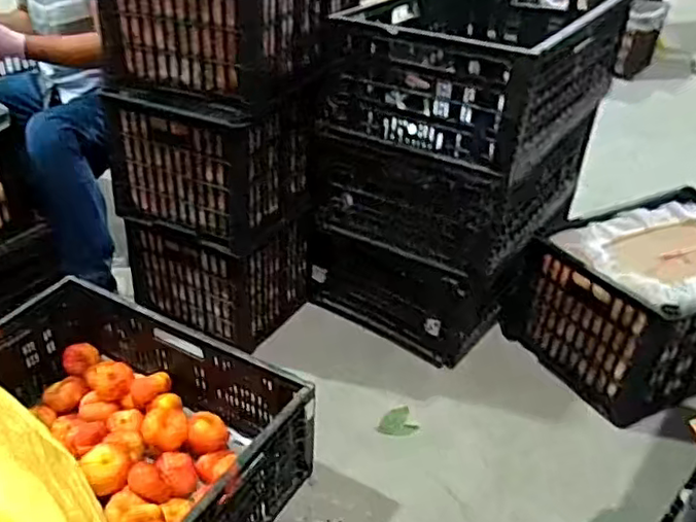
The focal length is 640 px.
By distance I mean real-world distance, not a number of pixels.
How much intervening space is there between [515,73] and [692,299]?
521 millimetres

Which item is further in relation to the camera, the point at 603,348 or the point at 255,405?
the point at 603,348

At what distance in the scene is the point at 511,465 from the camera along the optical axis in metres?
1.257

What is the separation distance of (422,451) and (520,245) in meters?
0.485

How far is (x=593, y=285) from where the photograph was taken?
1.355 meters

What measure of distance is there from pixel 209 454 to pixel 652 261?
3.272ft

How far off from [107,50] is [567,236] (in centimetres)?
105.6

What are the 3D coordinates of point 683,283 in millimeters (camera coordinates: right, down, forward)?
(623, 48, 1307)

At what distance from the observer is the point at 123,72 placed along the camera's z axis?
1278 millimetres

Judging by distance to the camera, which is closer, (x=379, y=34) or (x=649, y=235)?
(x=379, y=34)

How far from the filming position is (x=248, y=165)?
127.3cm

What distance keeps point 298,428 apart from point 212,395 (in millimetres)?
255

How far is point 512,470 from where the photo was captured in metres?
1.248

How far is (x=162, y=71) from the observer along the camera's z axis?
1246 mm

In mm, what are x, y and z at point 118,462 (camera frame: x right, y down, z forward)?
(-406, 359, 1077)

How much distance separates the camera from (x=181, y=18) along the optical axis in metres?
1.168

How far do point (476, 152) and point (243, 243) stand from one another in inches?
19.37

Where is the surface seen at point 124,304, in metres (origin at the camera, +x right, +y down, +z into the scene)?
(-0.475, 0.092, 1.311)

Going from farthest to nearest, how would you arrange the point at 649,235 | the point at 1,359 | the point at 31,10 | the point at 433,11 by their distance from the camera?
the point at 433,11 > the point at 31,10 > the point at 649,235 > the point at 1,359

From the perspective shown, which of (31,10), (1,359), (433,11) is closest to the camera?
(1,359)

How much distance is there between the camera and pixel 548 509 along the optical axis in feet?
3.826

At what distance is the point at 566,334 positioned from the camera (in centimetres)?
143.3
